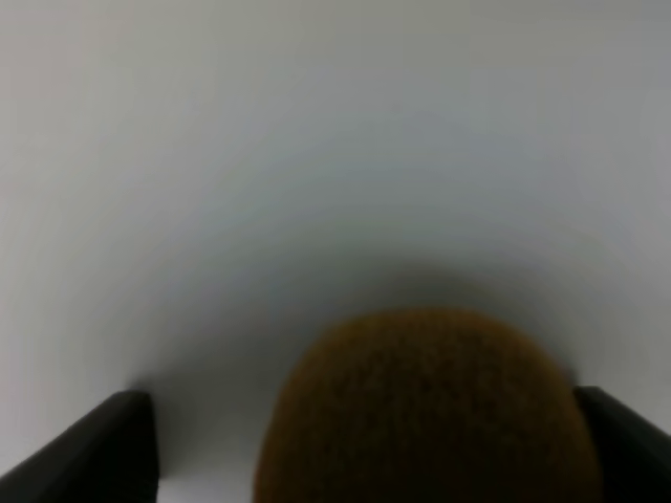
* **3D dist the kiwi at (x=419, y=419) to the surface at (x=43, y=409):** 76 millimetres
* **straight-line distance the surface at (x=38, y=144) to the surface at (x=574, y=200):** 97 millimetres
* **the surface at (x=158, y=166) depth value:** 115 millimetres
